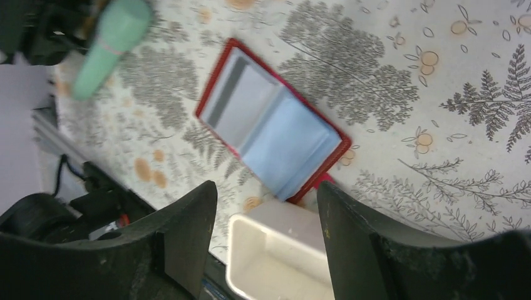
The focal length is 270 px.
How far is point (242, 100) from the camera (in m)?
0.276
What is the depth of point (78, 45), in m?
0.372
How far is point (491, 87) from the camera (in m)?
0.180
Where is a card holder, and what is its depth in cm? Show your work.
Position in the image: (288, 144)
Edges: (211, 76), (322, 175)
Span in the image = √((322 - 211)² + (175 - 76)²) = 149 px
Actual span ≈ 15.4 cm
Depth = focal length × actual span / span in the image = 270 × 15.4 / 149 = 27.9 cm
